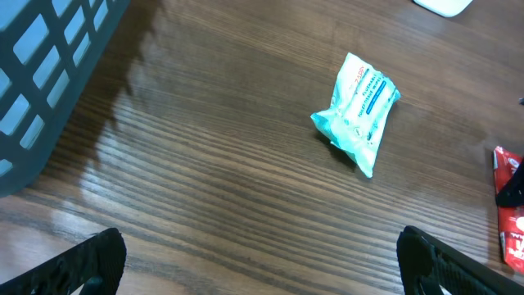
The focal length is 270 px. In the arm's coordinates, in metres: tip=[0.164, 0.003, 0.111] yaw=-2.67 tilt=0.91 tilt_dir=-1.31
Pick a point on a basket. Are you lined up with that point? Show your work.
Basket: at (55, 31)
Where the gripper would land, going straight down: (219, 255)
Offset right in the picture ≈ -0.113 m
Offset up in the picture ≈ 0.115 m
Picture right, in the arm's axes = (cos(yaw), sin(yaw)) = (cos(-2.67), sin(-2.67)) = (-0.891, -0.454)
Picture up, in the arm's axes = (-sin(yaw), cos(yaw)) = (0.454, -0.891)
Move = offset right × picture right + offset up × picture up = -0.113 × (-0.891, -0.454) + 0.115 × (0.454, -0.891) = (0.153, -0.051) m
New position = tip + move = (0.164, 0.003) + (0.153, -0.051) = (0.317, -0.048) m
Length of the move = √(0.153² + (-0.051)²) = 0.161 m
Lined up (within 0.02 m)? 0.161 ≥ 0.02, so no
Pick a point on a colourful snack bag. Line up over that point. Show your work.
Colourful snack bag: at (352, 122)
Where the gripper would land, going straight down: (219, 255)
Offset right in the picture ≈ 0.116 m
Offset up in the picture ≈ 0.120 m
Picture right, in the arm's axes = (cos(yaw), sin(yaw)) = (cos(-2.67), sin(-2.67)) = (-0.891, -0.454)
Picture up, in the arm's axes = (-sin(yaw), cos(yaw)) = (0.454, -0.891)
Move = offset right × picture right + offset up × picture up = 0.116 × (-0.891, -0.454) + 0.120 × (0.454, -0.891) = (-0.049, -0.160) m
New position = tip + move = (0.164, 0.003) + (-0.049, -0.160) = (0.115, -0.157) m
Length of the move = √((-0.049)² + (-0.160)²) = 0.167 m
Lined up before the move (within 0.02 m)? 0.167 ≥ 0.02, so no
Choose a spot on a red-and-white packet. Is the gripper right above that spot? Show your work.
Red-and-white packet: at (506, 160)
Where the gripper would land, going straight down: (219, 255)
Offset right in the picture ≈ 0.343 m
Offset up in the picture ≈ 0.113 m
Picture right, in the arm's axes = (cos(yaw), sin(yaw)) = (cos(-2.67), sin(-2.67)) = (-0.891, -0.454)
Picture up, in the arm's axes = (-sin(yaw), cos(yaw)) = (0.454, -0.891)
Move = offset right × picture right + offset up × picture up = 0.343 × (-0.891, -0.454) + 0.113 × (0.454, -0.891) = (-0.254, -0.256) m
New position = tip + move = (0.164, 0.003) + (-0.254, -0.256) = (-0.090, -0.253) m
Length of the move = √((-0.254)² + (-0.256)²) = 0.361 m
Lined up (within 0.02 m)? 0.361 ≥ 0.02, so no
